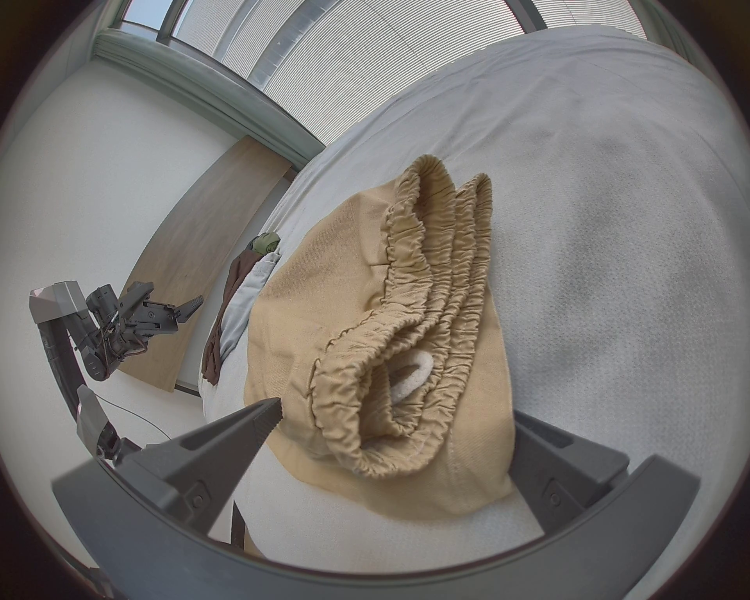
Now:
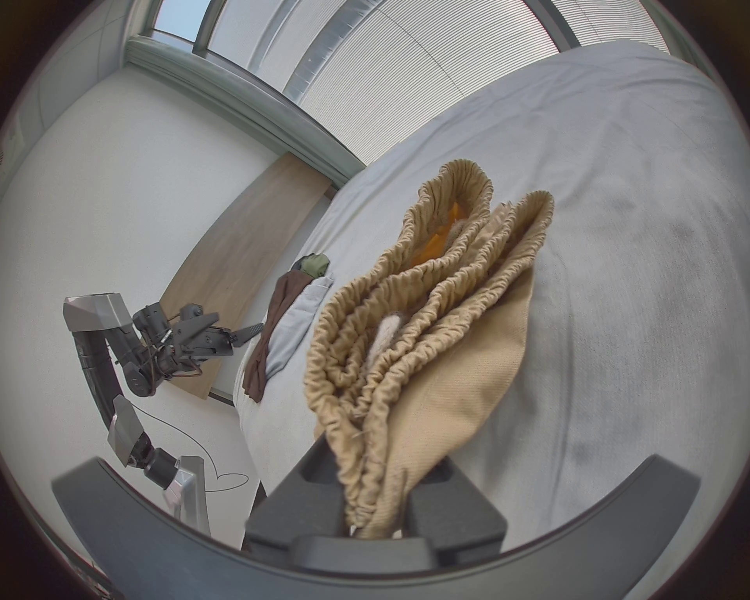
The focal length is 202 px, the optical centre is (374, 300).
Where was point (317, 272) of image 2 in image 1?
[266, 249]
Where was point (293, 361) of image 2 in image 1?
[243, 338]
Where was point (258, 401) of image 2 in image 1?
[215, 383]
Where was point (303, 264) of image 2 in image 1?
[254, 243]
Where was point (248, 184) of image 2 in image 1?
[206, 170]
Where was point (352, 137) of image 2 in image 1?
[312, 118]
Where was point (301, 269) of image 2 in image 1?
[253, 249]
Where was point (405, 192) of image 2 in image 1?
[348, 165]
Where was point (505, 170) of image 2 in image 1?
[434, 129]
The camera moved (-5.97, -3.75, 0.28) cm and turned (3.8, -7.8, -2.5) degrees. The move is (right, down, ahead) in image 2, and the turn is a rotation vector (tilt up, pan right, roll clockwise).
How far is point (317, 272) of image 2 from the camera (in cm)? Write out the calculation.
In image 1: (266, 249)
Lens distortion: too large to triangulate
Estimated depth: about 53.9 cm
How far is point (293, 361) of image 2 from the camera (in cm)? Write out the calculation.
In image 1: (243, 338)
Lens distortion: too large to triangulate
Estimated depth: about 42.8 cm
